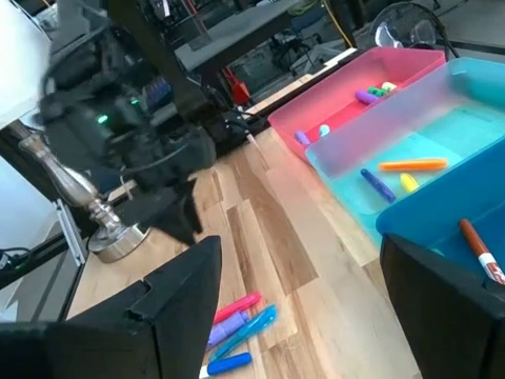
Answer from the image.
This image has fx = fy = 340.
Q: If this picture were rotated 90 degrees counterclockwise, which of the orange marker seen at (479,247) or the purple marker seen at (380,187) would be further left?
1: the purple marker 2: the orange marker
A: 1
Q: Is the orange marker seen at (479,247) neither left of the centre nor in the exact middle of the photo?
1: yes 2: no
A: 1
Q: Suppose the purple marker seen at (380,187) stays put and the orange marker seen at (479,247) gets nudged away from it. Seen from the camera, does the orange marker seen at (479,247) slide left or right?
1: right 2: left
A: 1
